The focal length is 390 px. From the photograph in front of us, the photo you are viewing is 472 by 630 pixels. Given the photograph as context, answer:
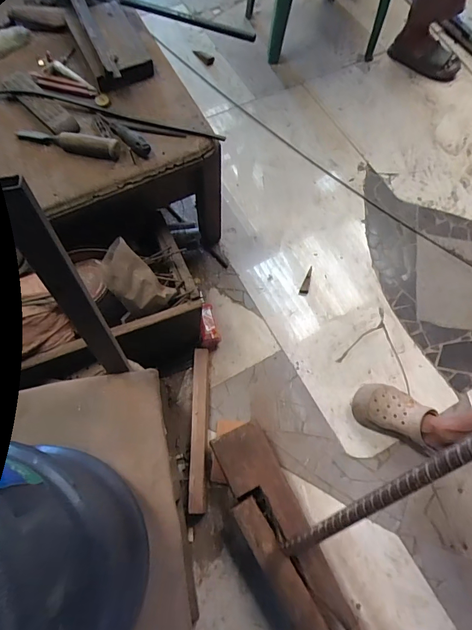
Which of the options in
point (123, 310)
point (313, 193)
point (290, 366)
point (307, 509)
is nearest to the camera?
point (123, 310)

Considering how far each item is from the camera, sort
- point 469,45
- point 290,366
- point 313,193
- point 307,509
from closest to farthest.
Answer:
point 307,509, point 290,366, point 313,193, point 469,45

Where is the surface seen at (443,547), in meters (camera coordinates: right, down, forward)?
(0.480, 0.537, 0.895)

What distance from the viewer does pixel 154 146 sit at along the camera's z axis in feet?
2.540

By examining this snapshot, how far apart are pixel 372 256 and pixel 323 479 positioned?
67.7 cm

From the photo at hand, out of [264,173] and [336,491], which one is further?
[264,173]

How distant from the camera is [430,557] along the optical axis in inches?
35.00

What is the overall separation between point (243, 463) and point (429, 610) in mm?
533

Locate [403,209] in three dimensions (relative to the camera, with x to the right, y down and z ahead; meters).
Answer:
(0.552, -0.347, 1.273)

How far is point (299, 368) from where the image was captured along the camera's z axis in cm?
104.7

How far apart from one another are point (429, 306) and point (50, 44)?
117.1cm

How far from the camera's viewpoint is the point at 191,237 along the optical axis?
1.119 metres

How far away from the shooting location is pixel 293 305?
1123 millimetres

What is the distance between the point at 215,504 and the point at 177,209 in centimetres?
83.7

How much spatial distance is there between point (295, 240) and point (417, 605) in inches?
38.19

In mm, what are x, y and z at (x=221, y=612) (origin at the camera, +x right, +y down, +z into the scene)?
(-32, 650, 846)

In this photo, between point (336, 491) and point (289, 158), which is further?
point (289, 158)

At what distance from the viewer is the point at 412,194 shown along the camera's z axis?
51.46 inches

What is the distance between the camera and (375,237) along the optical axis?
123.1 centimetres

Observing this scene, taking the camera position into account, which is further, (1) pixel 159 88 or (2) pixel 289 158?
(2) pixel 289 158

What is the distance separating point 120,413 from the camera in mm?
522

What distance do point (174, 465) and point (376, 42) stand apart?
175.1 cm

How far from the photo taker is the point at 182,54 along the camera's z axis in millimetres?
1506
